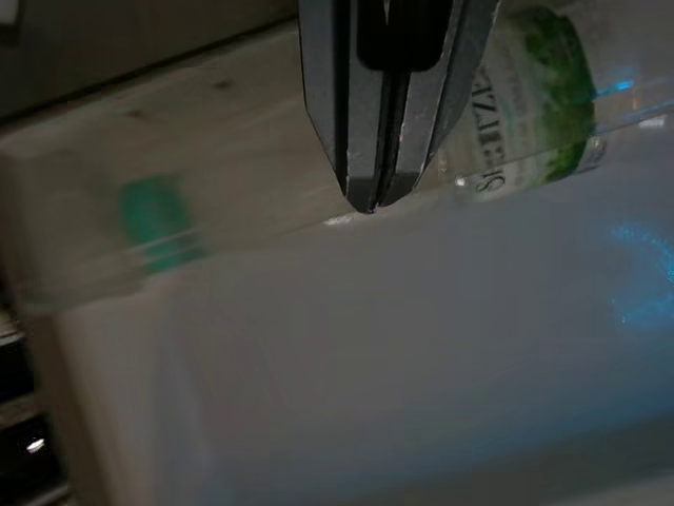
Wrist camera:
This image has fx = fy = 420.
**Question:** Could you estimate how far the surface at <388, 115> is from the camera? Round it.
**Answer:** The camera is 0.08 m from the surface at <388, 115>.

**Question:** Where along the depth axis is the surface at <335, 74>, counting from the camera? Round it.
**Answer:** I'd say 0.07 m.

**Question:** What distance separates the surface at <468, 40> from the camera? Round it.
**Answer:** 0.07 m from the camera.

